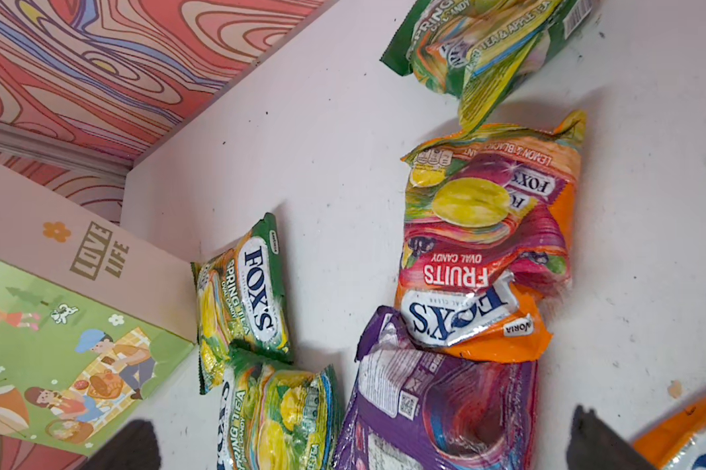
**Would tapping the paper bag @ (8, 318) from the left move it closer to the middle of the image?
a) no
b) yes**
b) yes

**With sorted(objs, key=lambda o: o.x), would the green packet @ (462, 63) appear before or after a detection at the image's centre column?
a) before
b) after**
b) after

